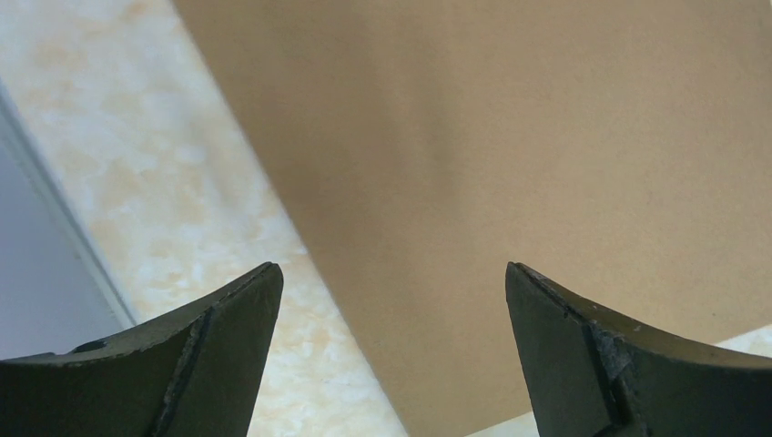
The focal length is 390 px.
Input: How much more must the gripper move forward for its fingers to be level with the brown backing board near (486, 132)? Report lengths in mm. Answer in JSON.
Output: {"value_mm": 115}
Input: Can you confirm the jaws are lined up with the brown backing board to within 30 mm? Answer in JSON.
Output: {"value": false}
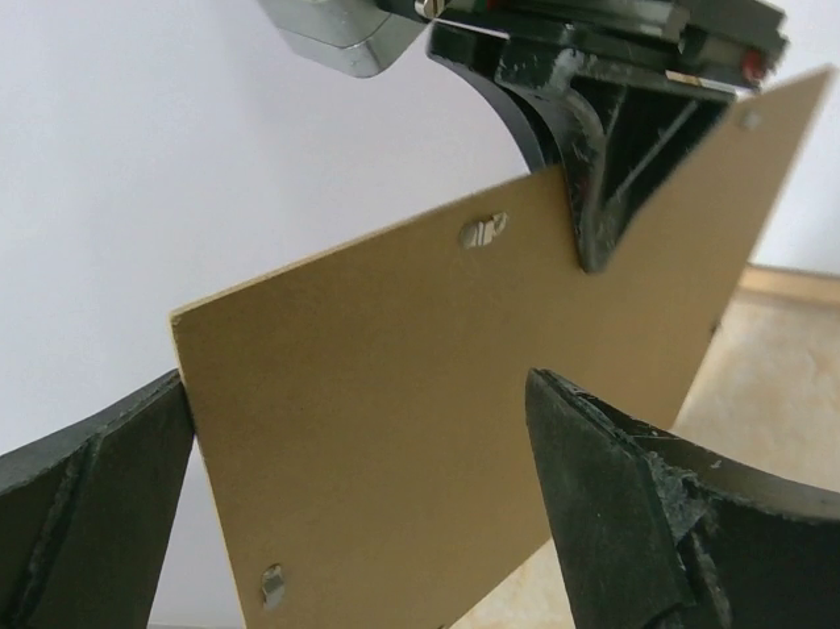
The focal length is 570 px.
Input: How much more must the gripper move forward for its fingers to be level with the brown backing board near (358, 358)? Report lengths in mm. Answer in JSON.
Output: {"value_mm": 15}
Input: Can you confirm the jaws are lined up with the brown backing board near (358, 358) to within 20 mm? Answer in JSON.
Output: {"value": true}
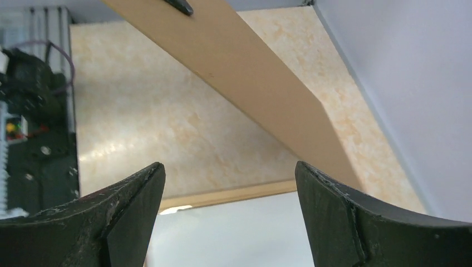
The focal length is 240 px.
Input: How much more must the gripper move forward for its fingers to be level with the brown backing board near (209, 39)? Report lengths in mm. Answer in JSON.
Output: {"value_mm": 140}
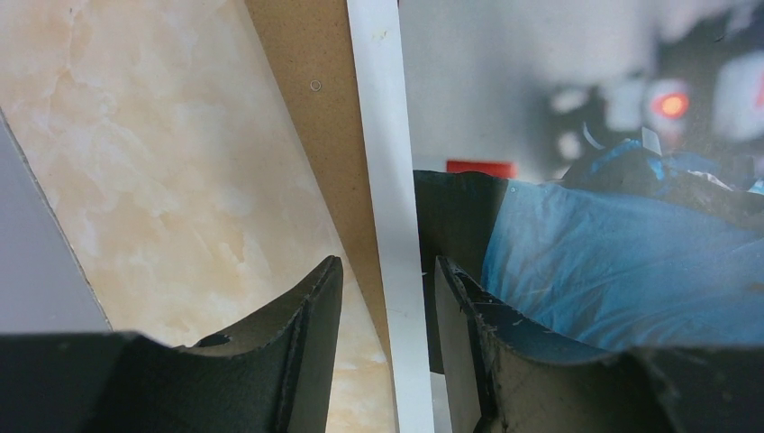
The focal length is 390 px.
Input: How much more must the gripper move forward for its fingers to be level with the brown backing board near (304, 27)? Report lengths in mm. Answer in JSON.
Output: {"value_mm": 55}
